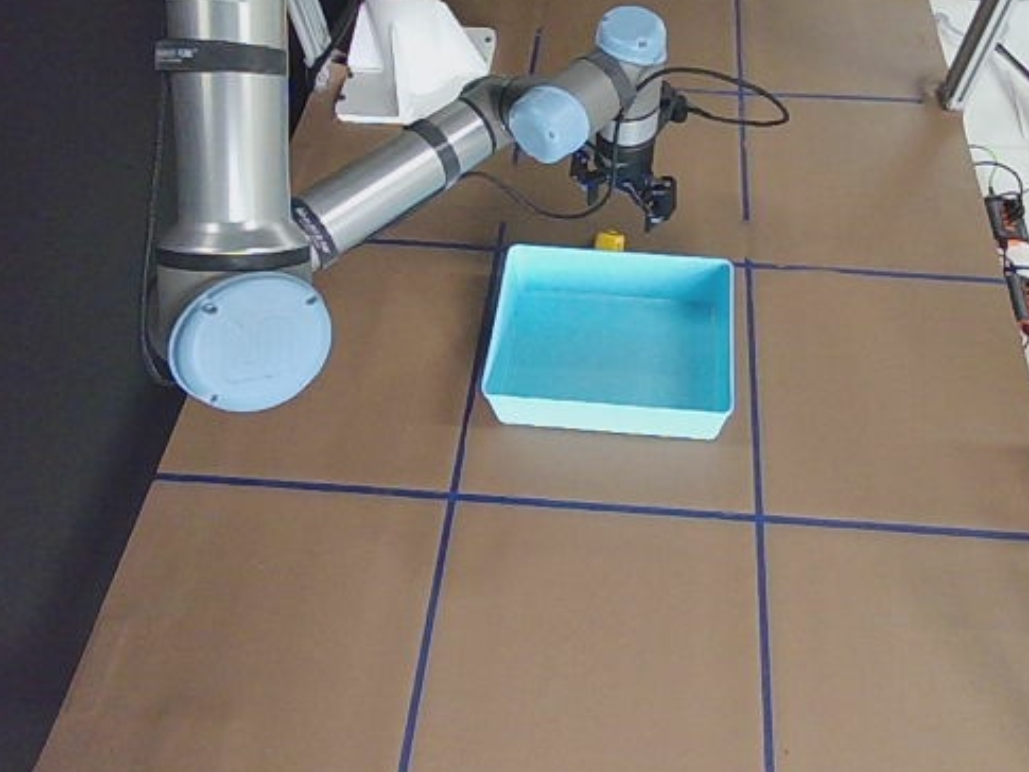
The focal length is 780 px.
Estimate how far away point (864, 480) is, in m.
1.035
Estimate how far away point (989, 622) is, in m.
0.936
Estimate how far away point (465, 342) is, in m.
1.156
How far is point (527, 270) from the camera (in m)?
1.174
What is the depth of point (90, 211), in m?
0.992
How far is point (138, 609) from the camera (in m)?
0.944
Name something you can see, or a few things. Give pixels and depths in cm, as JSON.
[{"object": "turquoise plastic bin", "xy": [622, 342], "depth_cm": 115.3}]
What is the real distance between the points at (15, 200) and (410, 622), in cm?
65.0
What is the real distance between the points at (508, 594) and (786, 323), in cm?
55.3
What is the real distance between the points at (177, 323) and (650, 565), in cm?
62.8
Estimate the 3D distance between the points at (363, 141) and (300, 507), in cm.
65.9
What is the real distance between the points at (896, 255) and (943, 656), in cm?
59.1
